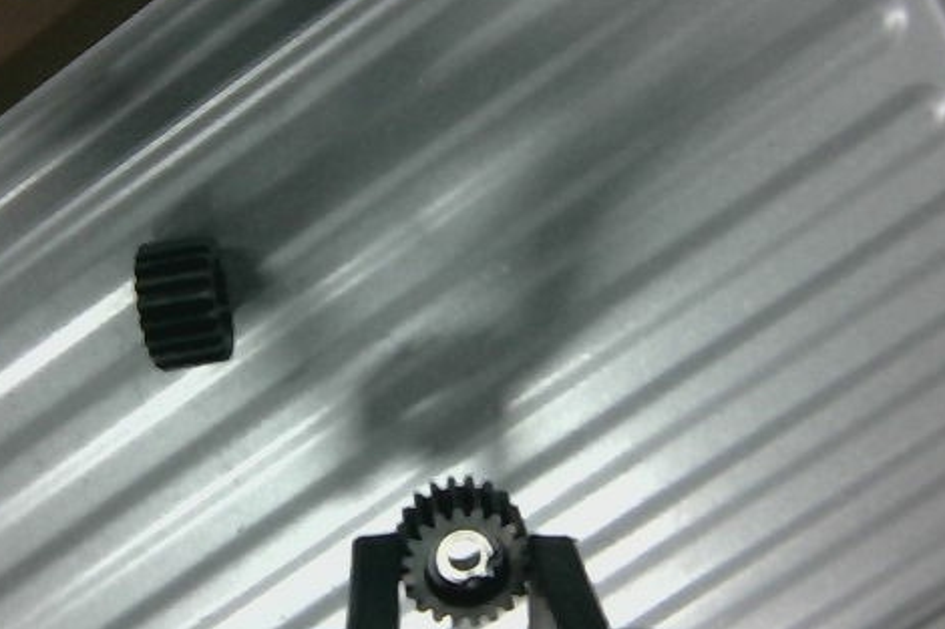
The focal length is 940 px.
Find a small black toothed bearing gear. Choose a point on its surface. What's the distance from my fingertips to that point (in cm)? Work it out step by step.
Where the fingertips would meet: at (462, 595), depth ≈ 16.0 cm
Small black toothed bearing gear: at (463, 531), depth ≈ 14.8 cm
Ahead = object depth - fingertip depth = 14.8 - 16.0 = -1.2 cm
Right of the fingertips ≈ -0.1 cm
Down from the fingertips ≈ -1.4 cm
Straight-line distance = √(ahead² + right² + down²) = √((-1.2)² + (-0.1)² + (-1.4)²) = 1.8 cm
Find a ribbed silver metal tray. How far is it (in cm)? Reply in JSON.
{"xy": [598, 129], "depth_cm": 16.4}
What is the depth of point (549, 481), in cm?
17.8
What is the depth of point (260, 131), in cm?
16.1
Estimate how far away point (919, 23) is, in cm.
16.2
